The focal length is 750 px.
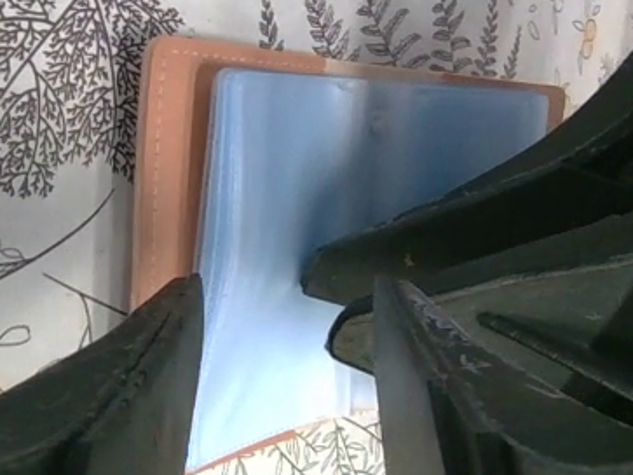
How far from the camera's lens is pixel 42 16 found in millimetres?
140

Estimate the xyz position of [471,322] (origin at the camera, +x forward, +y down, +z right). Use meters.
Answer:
(0.176, 0.019, 0.036)

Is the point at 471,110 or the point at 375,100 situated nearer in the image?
the point at 375,100

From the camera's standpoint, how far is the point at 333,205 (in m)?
0.202

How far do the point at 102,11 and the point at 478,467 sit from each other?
0.400 feet

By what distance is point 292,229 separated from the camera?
0.192m

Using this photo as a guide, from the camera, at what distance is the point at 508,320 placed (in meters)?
0.175

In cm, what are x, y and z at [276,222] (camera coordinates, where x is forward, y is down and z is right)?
(18.7, -0.4, -1.0)

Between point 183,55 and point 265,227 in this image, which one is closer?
point 183,55

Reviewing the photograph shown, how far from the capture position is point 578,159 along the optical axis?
194 mm

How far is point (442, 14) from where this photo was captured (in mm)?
232

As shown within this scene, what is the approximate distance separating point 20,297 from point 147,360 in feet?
0.207

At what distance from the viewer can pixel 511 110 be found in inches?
9.87

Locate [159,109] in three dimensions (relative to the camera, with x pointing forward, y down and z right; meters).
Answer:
(0.158, -0.027, -0.033)

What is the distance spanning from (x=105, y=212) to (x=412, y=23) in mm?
114

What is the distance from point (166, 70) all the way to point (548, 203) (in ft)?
0.334

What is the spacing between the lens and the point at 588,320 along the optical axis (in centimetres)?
17.7

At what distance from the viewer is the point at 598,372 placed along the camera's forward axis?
17.6cm

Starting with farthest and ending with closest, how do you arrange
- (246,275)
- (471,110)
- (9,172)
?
(471,110), (246,275), (9,172)

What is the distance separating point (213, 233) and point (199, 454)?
5.6cm

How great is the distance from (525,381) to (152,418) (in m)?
0.046

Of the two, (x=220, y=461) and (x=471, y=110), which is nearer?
(x=220, y=461)

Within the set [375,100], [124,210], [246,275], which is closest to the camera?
[124,210]
